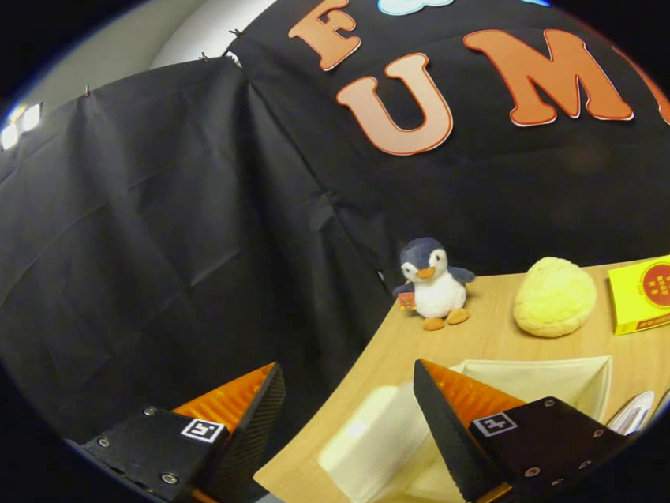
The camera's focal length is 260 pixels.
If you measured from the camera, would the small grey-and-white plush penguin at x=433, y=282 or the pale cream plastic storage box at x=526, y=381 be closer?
The pale cream plastic storage box.
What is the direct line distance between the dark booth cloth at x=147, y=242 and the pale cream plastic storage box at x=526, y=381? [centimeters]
90.9 cm.
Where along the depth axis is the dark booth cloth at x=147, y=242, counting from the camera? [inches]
24.4 in.
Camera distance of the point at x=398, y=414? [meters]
0.364 m.
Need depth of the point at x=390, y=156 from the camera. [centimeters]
69.6 cm.
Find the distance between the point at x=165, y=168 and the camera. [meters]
0.662 m.
